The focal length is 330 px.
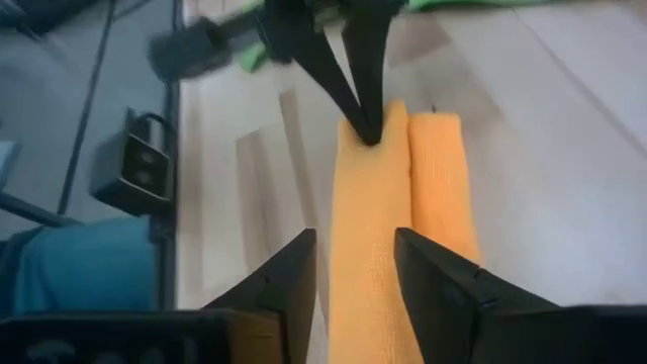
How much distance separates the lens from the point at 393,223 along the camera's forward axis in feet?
0.582

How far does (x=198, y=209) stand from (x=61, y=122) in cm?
228.8

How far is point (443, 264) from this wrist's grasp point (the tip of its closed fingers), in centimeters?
3.7

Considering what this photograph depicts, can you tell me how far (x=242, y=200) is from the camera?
0.229 meters

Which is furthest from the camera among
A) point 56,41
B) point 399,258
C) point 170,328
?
point 56,41

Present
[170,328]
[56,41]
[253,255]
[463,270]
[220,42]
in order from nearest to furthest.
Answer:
[170,328] < [463,270] < [220,42] < [253,255] < [56,41]

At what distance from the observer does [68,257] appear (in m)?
0.499

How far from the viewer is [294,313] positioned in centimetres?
6.5

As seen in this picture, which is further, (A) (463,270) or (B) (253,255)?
(B) (253,255)

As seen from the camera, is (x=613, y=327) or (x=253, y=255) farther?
(x=253, y=255)

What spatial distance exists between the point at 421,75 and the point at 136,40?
2.507 meters

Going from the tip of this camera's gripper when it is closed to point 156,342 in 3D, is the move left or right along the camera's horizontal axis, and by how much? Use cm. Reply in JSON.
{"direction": "left", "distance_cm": 2.9}

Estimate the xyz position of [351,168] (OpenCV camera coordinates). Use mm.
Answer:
(17, -9, 204)

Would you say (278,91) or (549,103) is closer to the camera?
(549,103)

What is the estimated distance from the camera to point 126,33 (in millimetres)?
2256

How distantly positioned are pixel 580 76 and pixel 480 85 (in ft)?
0.167

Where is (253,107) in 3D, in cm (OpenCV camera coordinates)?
(-5.8, -6.2, 26.9)

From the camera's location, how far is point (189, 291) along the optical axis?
0.211 metres

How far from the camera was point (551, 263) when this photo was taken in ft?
0.480

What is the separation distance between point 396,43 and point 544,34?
0.306ft

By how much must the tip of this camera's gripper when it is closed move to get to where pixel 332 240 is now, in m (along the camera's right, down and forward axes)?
(-0.006, 0.014, 0.079)

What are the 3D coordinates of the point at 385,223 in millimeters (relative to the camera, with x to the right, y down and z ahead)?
(33, 22, 179)

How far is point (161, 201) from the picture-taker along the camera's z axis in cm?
23.7

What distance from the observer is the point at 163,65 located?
0.541ft

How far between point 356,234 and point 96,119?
7.219 ft

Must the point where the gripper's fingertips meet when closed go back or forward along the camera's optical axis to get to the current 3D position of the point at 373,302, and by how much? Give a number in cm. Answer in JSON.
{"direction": "forward", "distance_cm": 5.5}

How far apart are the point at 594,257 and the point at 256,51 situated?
0.283 metres
